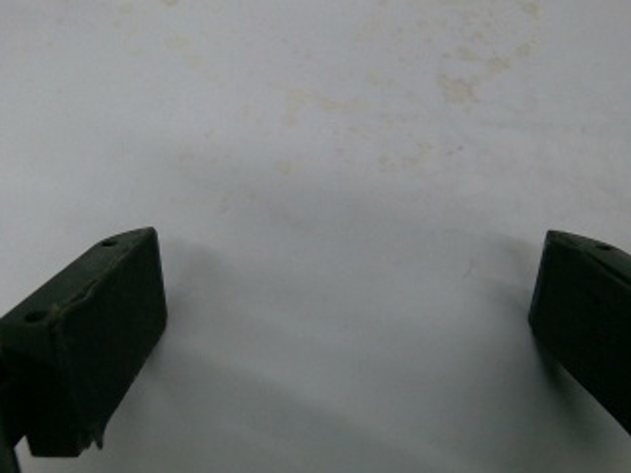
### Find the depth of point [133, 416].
9.0 centimeters.

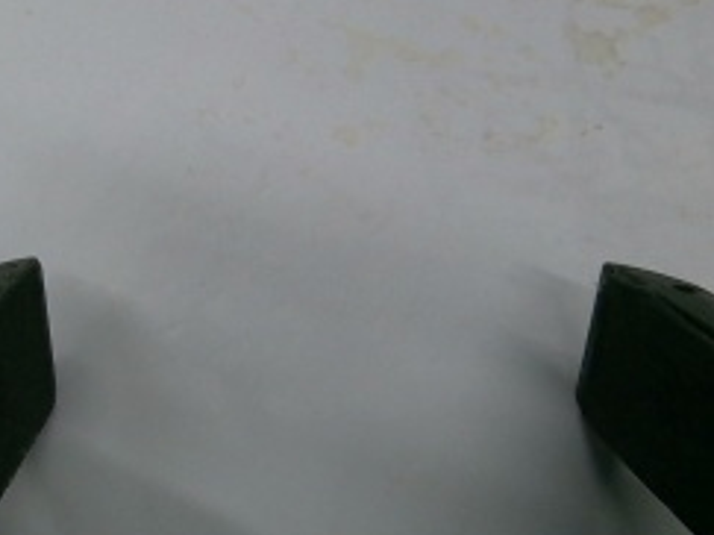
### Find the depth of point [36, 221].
10.7 centimeters.

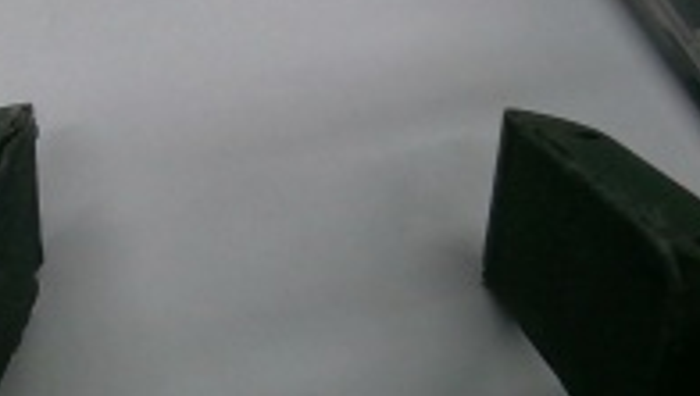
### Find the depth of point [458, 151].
12.3 centimeters.

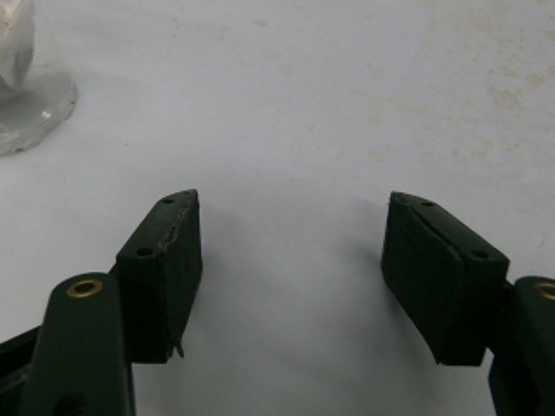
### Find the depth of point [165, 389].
9.2 centimeters.

